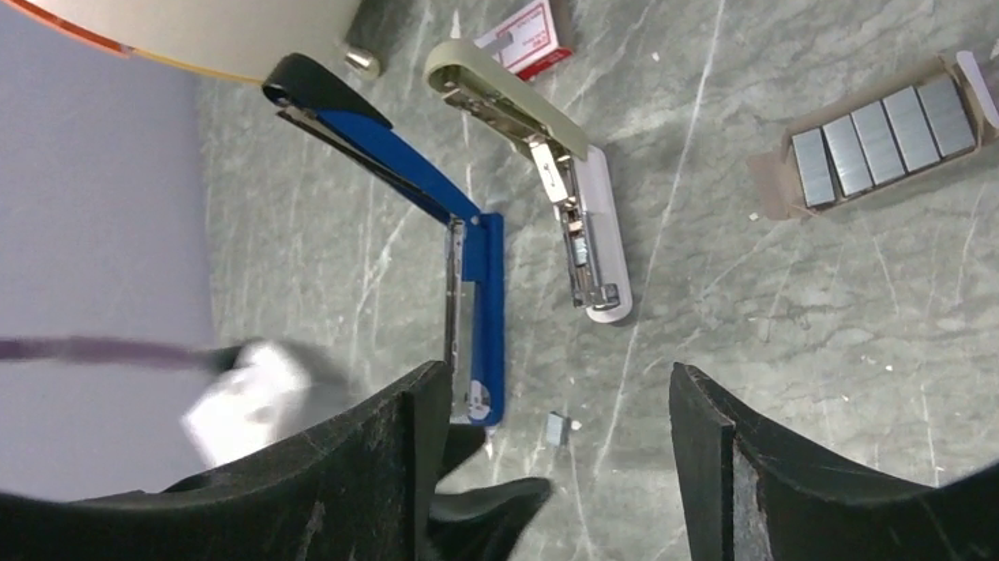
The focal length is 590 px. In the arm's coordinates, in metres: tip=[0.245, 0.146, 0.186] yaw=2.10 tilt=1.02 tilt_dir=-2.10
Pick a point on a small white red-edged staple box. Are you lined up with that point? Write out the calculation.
Small white red-edged staple box: at (529, 41)
Going straight down, the gripper lands at: (801, 332)
Error right in the picture ≈ -0.161 m
Error up in the picture ≈ 0.174 m
Picture right, in the arm's axes = (cos(yaw), sin(yaw)) = (cos(2.10), sin(2.10)) = (-0.505, 0.863)
Picture up, in the arm's axes = (-sin(yaw), cos(yaw)) = (-0.863, -0.505)
Move = error right × picture right + error up × picture up = -0.161 × (-0.505, 0.863) + 0.174 × (-0.863, -0.505) = (-0.069, -0.227) m
Target = tip + move = (0.245, 0.146) + (-0.069, -0.227) = (0.176, -0.081) m
Length of the move = √((-0.069)² + (-0.227)²) = 0.237 m
Lined up (within 0.02 m)? 0.237 ≥ 0.02, so no
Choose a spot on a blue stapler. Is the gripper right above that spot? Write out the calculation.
Blue stapler: at (319, 105)
Going straight down, the gripper lands at: (801, 332)
Error right in the picture ≈ -0.203 m
Error up in the picture ≈ 0.116 m
Picture right, in the arm's axes = (cos(yaw), sin(yaw)) = (cos(2.10), sin(2.10)) = (-0.505, 0.863)
Picture up, in the arm's axes = (-sin(yaw), cos(yaw)) = (-0.863, -0.505)
Move = error right × picture right + error up × picture up = -0.203 × (-0.505, 0.863) + 0.116 × (-0.863, -0.505) = (0.002, -0.234) m
Target = tip + move = (0.245, 0.146) + (0.002, -0.234) = (0.247, -0.088) m
Length of the move = √(0.002² + (-0.234)²) = 0.234 m
Lined up (within 0.02 m)? 0.234 ≥ 0.02, so no
